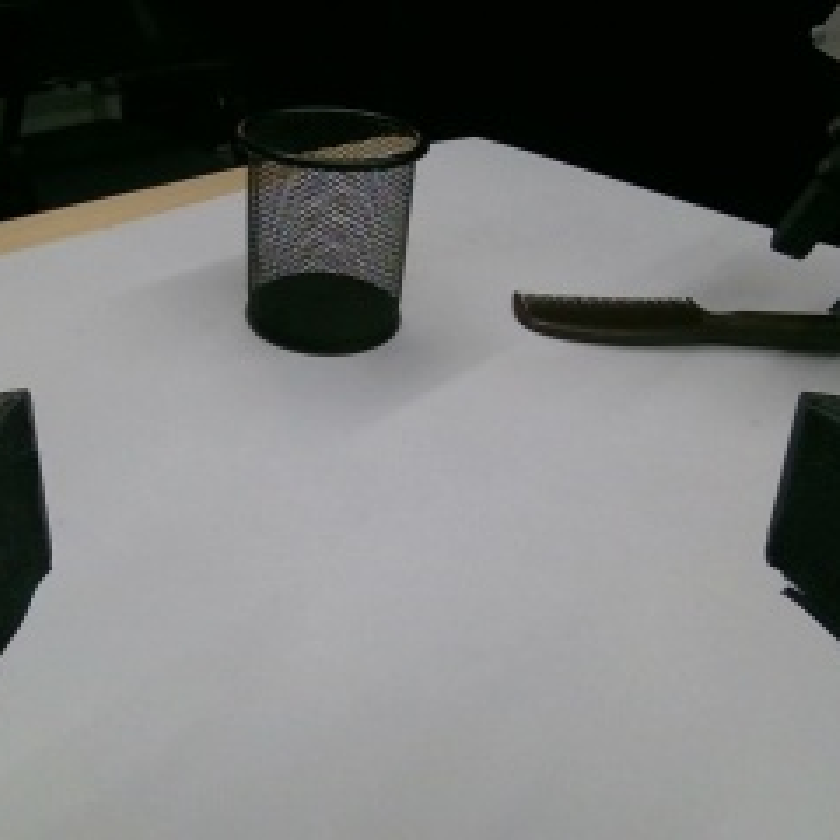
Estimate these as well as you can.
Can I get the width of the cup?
Approximately 2.9 inches.
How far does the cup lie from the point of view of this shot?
Approximately 13.7 inches.
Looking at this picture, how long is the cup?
Approximately 5.0 inches.
